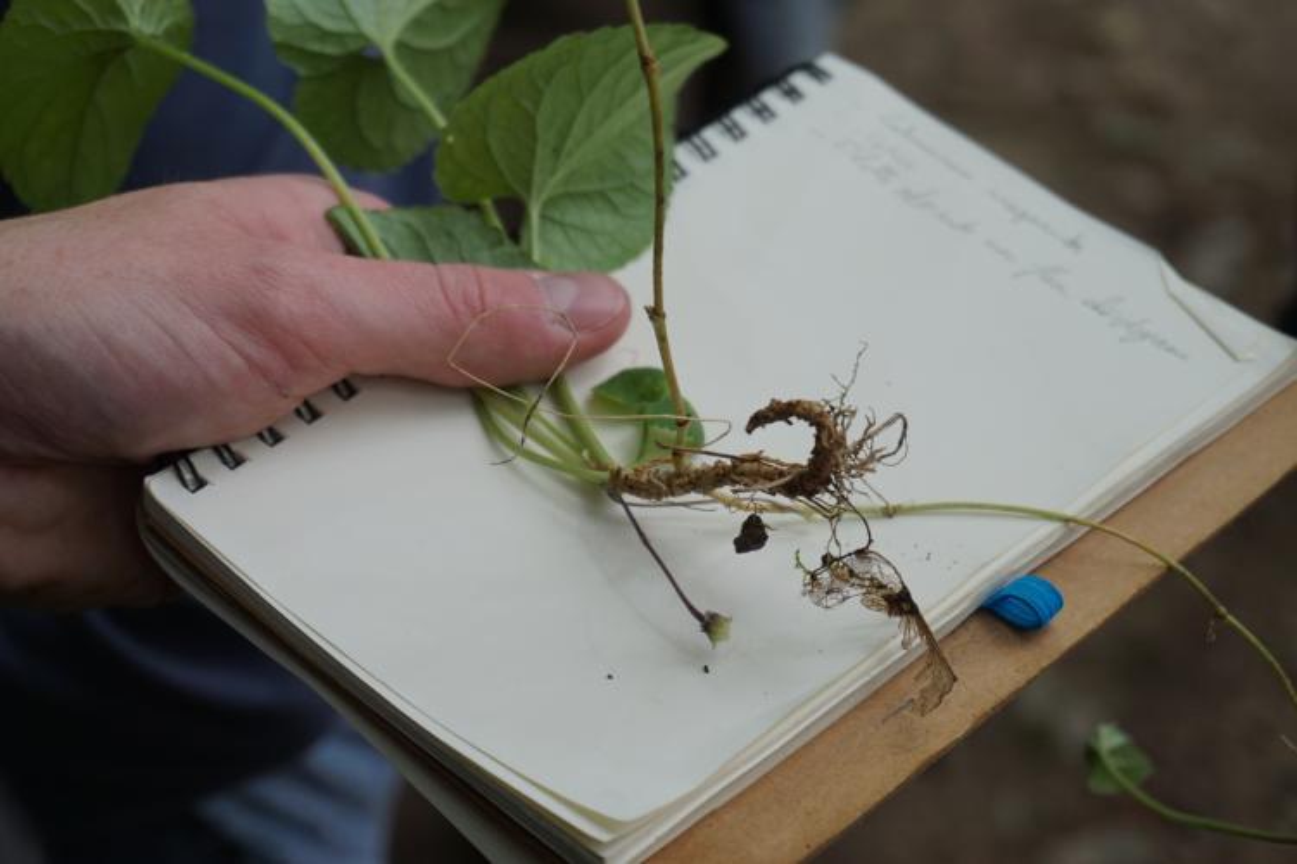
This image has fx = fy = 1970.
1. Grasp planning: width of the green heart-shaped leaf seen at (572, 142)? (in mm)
~55 millimetres
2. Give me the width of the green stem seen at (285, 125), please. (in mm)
~3 millimetres
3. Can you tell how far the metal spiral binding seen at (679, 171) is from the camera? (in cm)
~44.4 centimetres
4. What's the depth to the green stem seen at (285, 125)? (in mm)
~408 millimetres
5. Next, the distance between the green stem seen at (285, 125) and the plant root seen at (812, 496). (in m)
~0.138 metres
